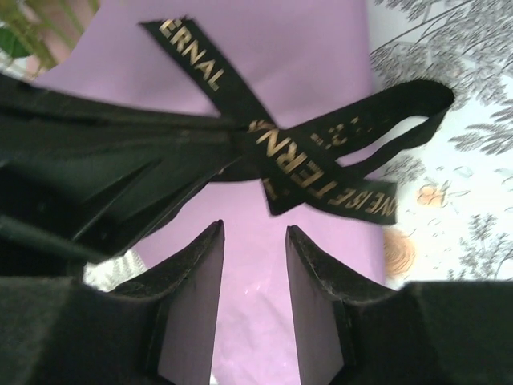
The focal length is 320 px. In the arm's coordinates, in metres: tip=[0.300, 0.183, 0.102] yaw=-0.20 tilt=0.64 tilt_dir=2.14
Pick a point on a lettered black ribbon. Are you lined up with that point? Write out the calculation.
Lettered black ribbon: at (294, 160)
Going straight down, the gripper lands at: (313, 172)
Error right in the picture ≈ 0.020 m (as if seen from straight overhead; perspective puts the point's pixel left of the landing spot)
Error up in the picture ≈ 0.040 m
Picture right, in the arm's axes = (cos(yaw), sin(yaw)) = (cos(-0.20), sin(-0.20)) = (0.980, -0.199)
Picture up, in the arm's axes = (-sin(yaw), cos(yaw)) = (0.199, 0.980)
Move = error right × picture right + error up × picture up = 0.020 × (0.980, -0.199) + 0.040 × (0.199, 0.980) = (0.028, 0.035) m
Goal = tip + move = (0.300, 0.183) + (0.028, 0.035) = (0.328, 0.218) m
Length of the move = √(0.028² + 0.035²) = 0.045 m
Lined up (within 0.02 m)? 0.045 ≥ 0.02, so no
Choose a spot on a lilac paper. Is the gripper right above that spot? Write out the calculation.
Lilac paper: at (300, 51)
Going straight down, the gripper lands at: (313, 172)
Error right in the picture ≈ -0.001 m
Error up in the picture ≈ 0.077 m
Picture right, in the arm's axes = (cos(yaw), sin(yaw)) = (cos(-0.20), sin(-0.20)) = (0.980, -0.199)
Picture up, in the arm's axes = (-sin(yaw), cos(yaw)) = (0.199, 0.980)
Move = error right × picture right + error up × picture up = -0.001 × (0.980, -0.199) + 0.077 × (0.199, 0.980) = (0.014, 0.076) m
Goal = tip + move = (0.300, 0.183) + (0.014, 0.076) = (0.314, 0.259) m
Length of the move = √(0.014² + 0.076²) = 0.077 m
Lined up (within 0.02 m)? 0.077 ≥ 0.02, so no
